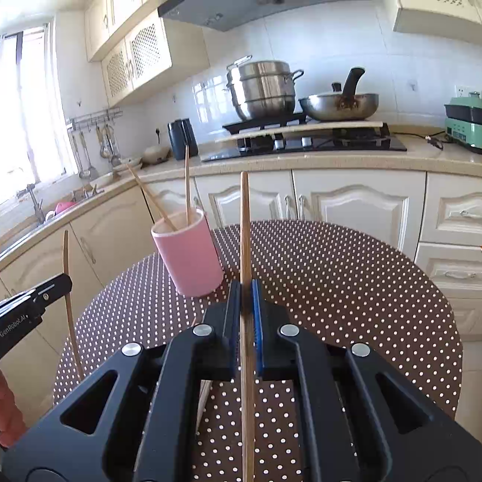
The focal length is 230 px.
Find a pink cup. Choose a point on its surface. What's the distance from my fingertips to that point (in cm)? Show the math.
Where the fingertips would meet: at (247, 291), depth: about 12.9 cm
Pink cup: at (187, 250), depth: about 29.9 cm
Forward = object depth - fingertip depth = 29.9 - 12.9 = 17.0 cm
Right of the fingertips: about -7.9 cm
Down from the fingertips: about -0.7 cm
Straight-line distance = sqrt(forward^2 + right^2 + down^2) = sqrt(17.0^2 + (-7.9)^2 + (-0.7)^2) = 18.8 cm
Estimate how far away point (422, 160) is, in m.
0.451
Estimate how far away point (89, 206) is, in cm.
86.6
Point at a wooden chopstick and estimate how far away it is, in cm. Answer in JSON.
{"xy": [247, 355], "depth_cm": 10.6}
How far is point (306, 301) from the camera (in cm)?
28.1
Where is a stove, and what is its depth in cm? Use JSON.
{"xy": [356, 138], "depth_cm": 74.7}
